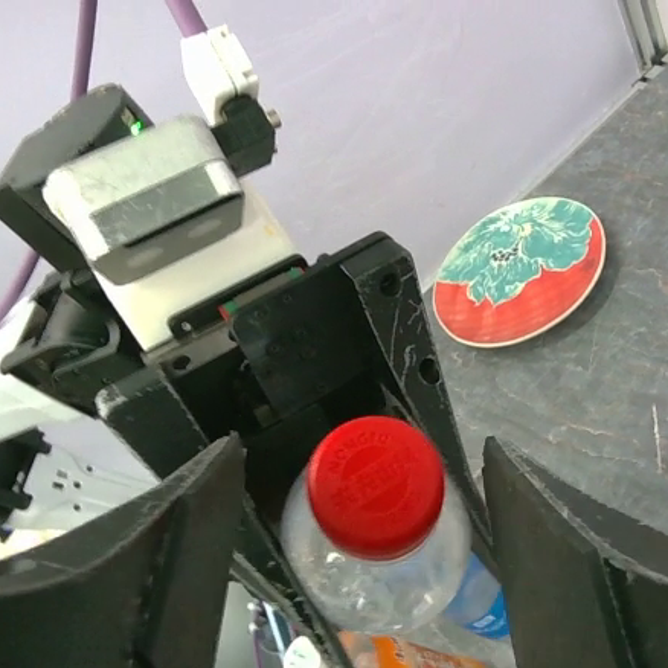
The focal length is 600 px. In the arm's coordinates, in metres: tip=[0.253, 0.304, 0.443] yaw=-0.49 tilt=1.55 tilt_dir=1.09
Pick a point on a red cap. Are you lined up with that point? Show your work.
Red cap: at (375, 485)
Going straight down, the gripper lands at: (455, 519)
Gap right in the image ≈ 0.008 m (measured in the arm's xy plane; from this camera angle, the point appears left of the landing spot)
Gap up in the image ≈ -0.015 m (measured in the arm's xy plane; from this camera angle, the point appears above the landing spot)
Image right, in the arm's axes = (cos(yaw), sin(yaw)) = (cos(-0.49), sin(-0.49)) = (0.882, -0.471)
Image up, in the arm's axes = (-sin(yaw), cos(yaw)) = (0.471, 0.882)
Move = gap right × image right + gap up × image up = 0.008 × (0.882, -0.471) + (-0.015) × (0.471, 0.882) = (0.000, -0.017) m
Goal = tip + move = (0.253, 0.304) + (0.000, -0.017) = (0.253, 0.287) m
Distance to move = √(0.000² + (-0.017)²) = 0.017 m
Lined up (within 0.02 m)? 0.017 < 0.02, so yes
